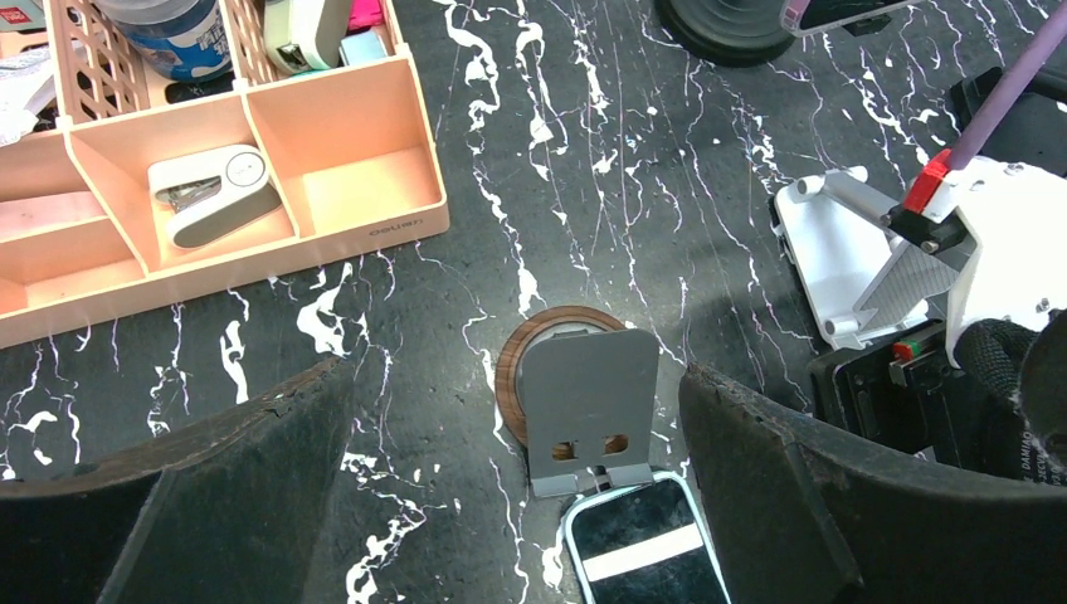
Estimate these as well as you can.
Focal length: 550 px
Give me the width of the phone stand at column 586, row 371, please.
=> 6.7 cm
